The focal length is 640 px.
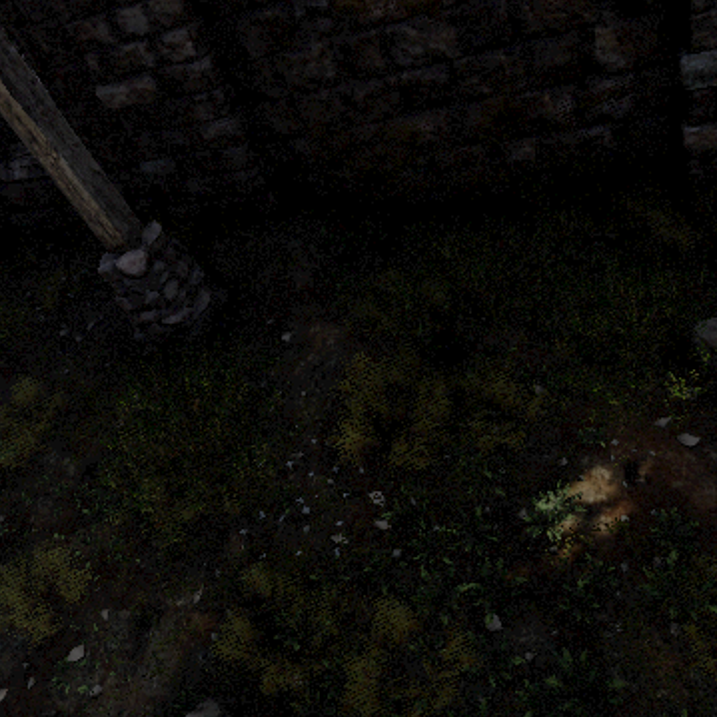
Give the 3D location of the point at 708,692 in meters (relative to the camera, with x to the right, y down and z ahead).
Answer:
(1.86, 1.76, 4.12)

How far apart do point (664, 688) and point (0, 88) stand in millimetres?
5834

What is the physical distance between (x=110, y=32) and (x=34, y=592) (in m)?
5.02

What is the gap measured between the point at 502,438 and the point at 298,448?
1584mm

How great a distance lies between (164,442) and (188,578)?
121 cm

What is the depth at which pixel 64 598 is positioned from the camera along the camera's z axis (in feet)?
16.9

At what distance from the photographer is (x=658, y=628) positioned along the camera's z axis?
14.2 feet

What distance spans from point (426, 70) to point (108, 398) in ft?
14.6

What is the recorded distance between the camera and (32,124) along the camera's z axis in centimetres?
457

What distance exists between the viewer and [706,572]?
4.36 m

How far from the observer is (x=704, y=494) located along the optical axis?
470cm

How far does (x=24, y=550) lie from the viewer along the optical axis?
5493mm

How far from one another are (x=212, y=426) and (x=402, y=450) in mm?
1671

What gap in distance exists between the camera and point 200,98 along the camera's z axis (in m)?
6.00

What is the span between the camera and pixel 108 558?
17.4 feet

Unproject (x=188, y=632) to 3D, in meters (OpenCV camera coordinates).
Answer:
(-1.27, 1.92, 4.86)

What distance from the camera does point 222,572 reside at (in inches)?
191

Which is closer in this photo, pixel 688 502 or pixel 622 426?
pixel 688 502

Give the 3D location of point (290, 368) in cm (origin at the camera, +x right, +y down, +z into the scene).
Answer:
(-65, 5, 579)
